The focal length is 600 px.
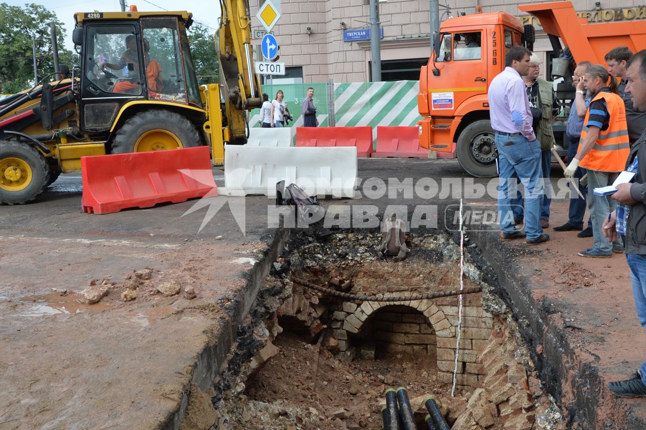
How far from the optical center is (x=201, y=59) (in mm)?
48693

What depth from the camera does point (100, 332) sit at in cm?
398

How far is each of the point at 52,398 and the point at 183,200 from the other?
5597 millimetres

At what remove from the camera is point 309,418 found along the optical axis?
4561 millimetres

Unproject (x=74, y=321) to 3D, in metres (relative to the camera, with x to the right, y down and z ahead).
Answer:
(-1.67, 0.72, 4.22)

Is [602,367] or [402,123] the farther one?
[402,123]

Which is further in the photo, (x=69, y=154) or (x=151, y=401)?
(x=69, y=154)

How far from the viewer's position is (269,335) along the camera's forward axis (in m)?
5.19

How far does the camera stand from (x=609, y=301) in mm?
4116

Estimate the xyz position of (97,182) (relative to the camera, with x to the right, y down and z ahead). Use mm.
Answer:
(-2883, -420, 7985)

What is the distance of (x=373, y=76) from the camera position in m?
16.3

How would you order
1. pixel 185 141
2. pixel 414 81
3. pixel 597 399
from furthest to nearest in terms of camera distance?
pixel 414 81, pixel 185 141, pixel 597 399

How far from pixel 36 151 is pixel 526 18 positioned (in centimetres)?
851

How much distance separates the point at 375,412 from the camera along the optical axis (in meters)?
5.24

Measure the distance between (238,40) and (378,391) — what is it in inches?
213

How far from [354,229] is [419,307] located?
1302 millimetres

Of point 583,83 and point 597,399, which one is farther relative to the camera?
point 583,83

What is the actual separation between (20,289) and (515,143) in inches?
171

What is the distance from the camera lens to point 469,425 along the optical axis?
471 cm

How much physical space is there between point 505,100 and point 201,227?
12.0 feet

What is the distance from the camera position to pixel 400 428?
4.71 meters

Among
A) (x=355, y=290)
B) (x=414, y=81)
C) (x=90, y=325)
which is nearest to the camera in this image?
(x=90, y=325)

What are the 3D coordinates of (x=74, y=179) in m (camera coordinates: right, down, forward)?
(-4.88, -0.71, 12.30)
